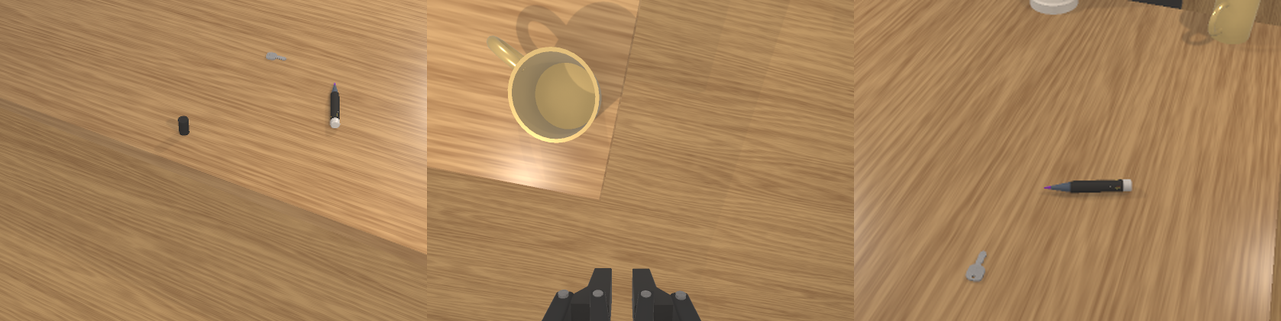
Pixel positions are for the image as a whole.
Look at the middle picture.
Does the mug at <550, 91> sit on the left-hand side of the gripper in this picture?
yes
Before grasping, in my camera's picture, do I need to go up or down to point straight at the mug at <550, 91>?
up
